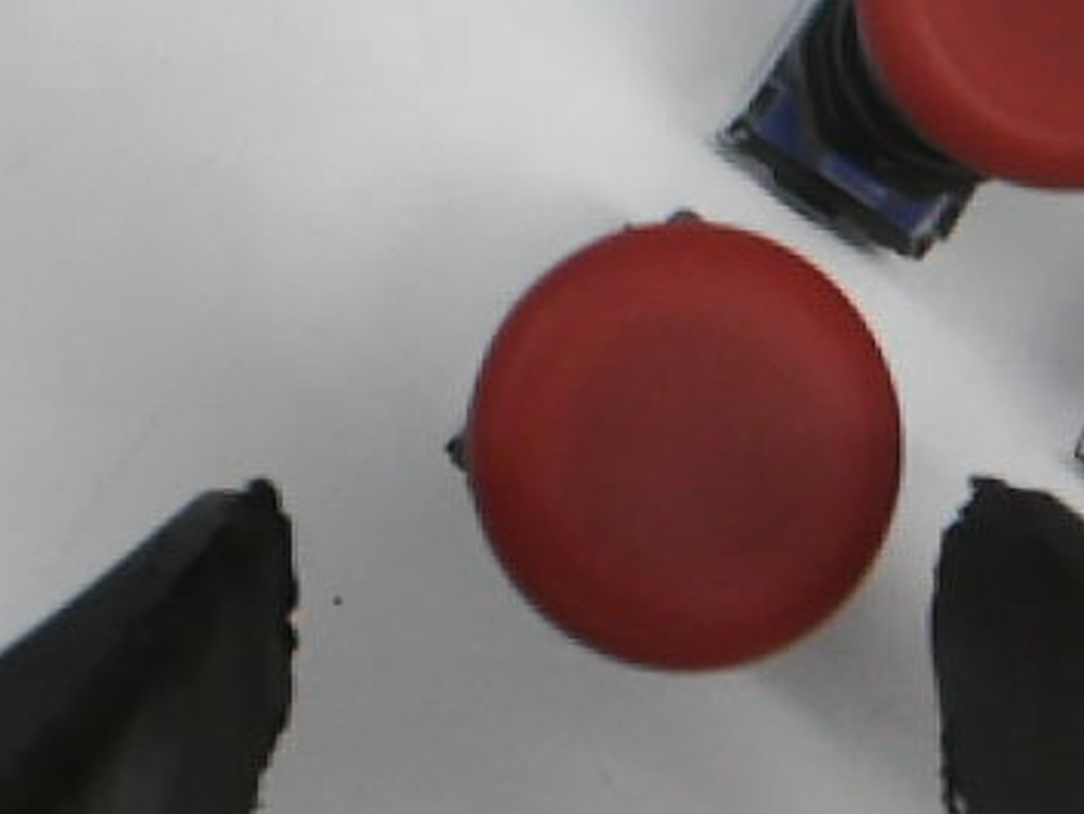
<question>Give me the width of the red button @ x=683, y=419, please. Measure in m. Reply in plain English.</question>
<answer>Looks like 0.038 m.</answer>
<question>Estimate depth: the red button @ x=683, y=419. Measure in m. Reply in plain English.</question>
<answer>That's 0.130 m.</answer>
